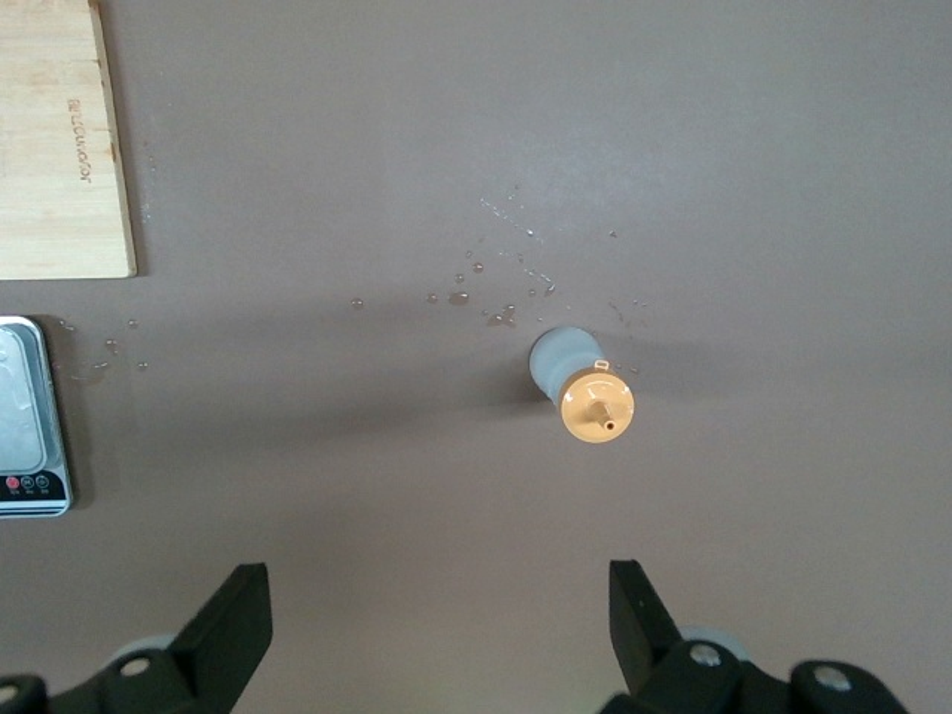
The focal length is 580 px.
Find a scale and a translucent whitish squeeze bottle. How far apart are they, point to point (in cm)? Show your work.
Scale: pixel (34, 476), depth ≈ 56.6 cm
Translucent whitish squeeze bottle: pixel (570, 368), depth ≈ 46.3 cm
Offset in the image plane ≈ 52.6 cm
Depth offset = 56.6 − 46.3 = 10.3 cm
Straight-line distance = √(offset in the image plane² + depth offset²) = √(52.6² + 10.3²) = 53.6 cm
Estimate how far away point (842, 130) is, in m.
0.53
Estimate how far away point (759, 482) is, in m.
0.60
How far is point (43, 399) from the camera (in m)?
0.54
